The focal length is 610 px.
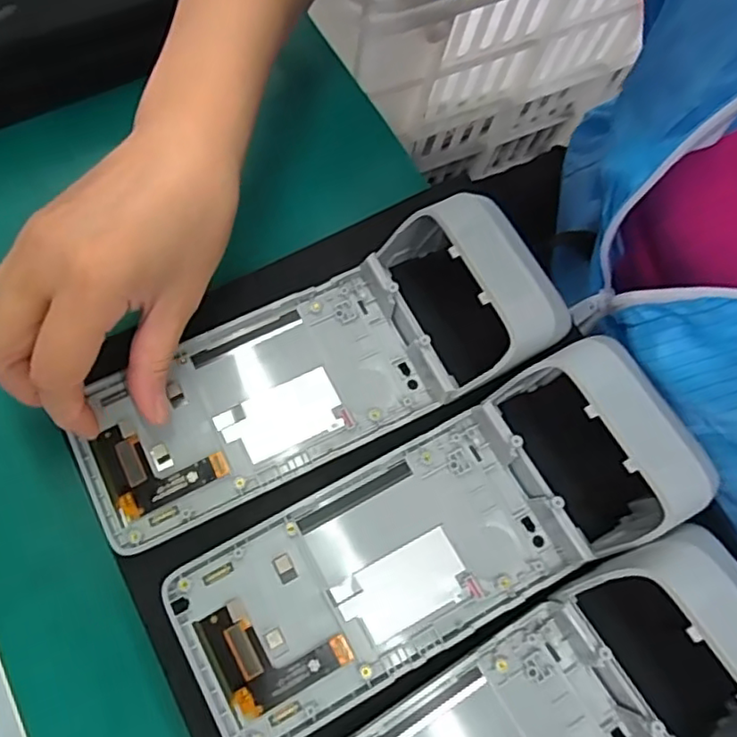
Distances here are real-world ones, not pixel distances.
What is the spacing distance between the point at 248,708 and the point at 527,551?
0.448 ft

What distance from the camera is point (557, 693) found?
0.26m

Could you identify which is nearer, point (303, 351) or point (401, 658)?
point (401, 658)

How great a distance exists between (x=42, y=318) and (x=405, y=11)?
290 millimetres

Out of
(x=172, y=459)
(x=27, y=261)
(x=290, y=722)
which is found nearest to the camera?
(x=27, y=261)

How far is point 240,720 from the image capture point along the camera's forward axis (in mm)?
240

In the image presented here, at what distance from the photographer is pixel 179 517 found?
261mm

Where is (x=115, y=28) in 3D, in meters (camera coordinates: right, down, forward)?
(-0.140, -0.187, 0.322)

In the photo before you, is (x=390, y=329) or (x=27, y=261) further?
(x=390, y=329)

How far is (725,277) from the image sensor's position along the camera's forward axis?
26.4 centimetres

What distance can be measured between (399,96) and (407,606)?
0.35 m

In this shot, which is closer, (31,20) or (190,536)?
(190,536)

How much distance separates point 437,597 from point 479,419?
0.08 m

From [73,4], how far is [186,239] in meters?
0.18

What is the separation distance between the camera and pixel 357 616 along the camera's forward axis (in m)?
0.26

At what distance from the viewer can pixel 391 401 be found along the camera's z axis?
0.961 ft

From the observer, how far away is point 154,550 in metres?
0.25

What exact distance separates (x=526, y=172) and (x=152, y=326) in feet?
1.27

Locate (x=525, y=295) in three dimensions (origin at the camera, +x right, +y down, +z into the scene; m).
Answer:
(0.066, -0.031, 0.272)

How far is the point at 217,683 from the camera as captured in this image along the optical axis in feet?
0.80

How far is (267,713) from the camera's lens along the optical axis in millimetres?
242

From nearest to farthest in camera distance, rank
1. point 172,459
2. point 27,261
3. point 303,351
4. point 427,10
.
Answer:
point 27,261
point 172,459
point 303,351
point 427,10

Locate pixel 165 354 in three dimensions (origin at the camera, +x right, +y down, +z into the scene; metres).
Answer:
(-0.088, -0.006, 0.252)
